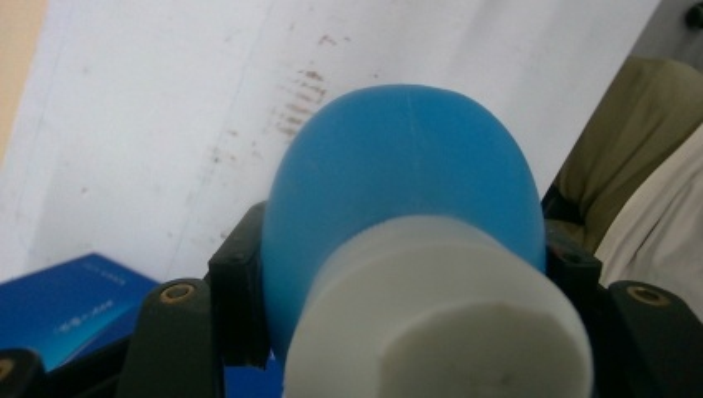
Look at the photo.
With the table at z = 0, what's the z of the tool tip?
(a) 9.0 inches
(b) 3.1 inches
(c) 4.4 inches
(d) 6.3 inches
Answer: a
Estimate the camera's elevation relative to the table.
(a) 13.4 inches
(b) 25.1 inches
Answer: a
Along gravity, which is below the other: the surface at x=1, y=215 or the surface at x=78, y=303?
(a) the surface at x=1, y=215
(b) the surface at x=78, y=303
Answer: a
